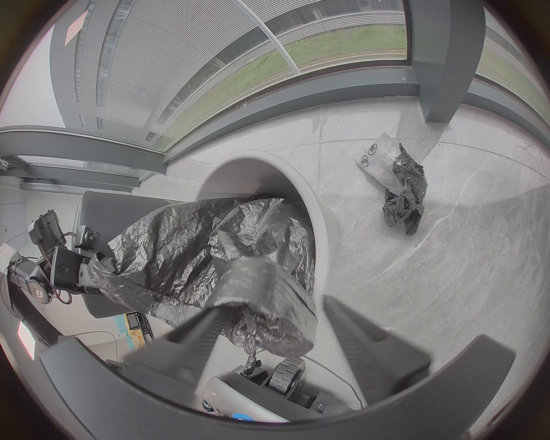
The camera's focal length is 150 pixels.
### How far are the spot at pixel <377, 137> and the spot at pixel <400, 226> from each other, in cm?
roughly 20.7 cm

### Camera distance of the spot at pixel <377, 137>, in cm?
Close to 27.5 cm.

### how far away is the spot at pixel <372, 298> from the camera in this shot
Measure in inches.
It's 10.8 in away.

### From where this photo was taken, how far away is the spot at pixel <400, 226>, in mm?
The spot at pixel <400, 226> sits about 254 mm away.

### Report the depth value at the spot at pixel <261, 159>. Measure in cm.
Approximately 14.5 cm.

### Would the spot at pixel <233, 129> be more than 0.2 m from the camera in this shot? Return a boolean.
True

